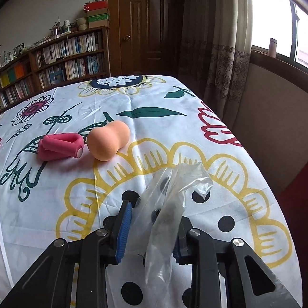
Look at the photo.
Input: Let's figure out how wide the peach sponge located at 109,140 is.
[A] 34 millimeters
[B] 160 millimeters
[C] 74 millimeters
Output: [A] 34 millimeters
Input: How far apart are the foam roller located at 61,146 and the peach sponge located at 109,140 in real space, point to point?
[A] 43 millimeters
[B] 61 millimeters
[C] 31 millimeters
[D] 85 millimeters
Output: [B] 61 millimeters
